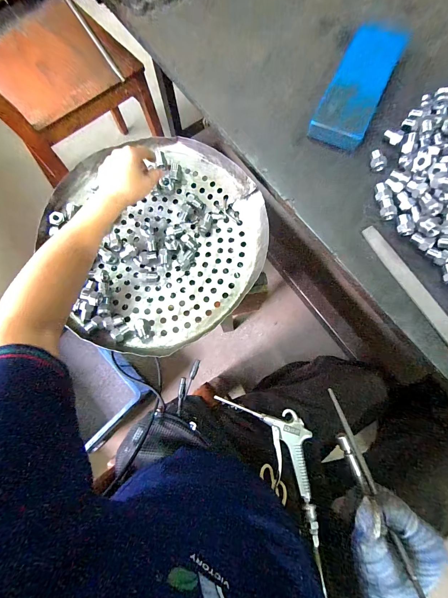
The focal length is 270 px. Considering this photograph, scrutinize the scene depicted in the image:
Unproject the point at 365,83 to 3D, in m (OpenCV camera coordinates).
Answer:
(0.237, -0.362, 0.464)

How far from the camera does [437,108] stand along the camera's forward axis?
460mm

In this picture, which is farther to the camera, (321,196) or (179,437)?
(321,196)

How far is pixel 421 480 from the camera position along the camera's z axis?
0.40m

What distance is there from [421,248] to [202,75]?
1.670ft

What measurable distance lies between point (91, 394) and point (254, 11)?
1.10 meters

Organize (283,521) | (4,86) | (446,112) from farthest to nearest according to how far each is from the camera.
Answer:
(4,86) → (446,112) → (283,521)

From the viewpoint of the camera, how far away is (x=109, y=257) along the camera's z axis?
47.2 centimetres

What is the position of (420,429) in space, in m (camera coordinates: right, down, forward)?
(0.311, 0.207, 0.431)

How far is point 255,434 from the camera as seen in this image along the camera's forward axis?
462 millimetres

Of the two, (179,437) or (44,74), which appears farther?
(44,74)

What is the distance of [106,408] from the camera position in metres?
0.93

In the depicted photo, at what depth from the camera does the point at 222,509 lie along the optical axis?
398mm

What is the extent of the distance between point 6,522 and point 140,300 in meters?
0.30

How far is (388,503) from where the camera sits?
238mm

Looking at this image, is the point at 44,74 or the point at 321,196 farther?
the point at 44,74

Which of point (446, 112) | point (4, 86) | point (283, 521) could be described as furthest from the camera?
point (4, 86)

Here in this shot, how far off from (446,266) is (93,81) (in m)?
0.89

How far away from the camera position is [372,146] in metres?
0.46

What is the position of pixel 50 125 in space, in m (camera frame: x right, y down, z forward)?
(-0.445, -0.445, 0.696)

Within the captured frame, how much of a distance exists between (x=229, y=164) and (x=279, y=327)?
2.058 feet

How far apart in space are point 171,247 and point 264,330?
1.961 ft

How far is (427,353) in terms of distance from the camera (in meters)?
0.38
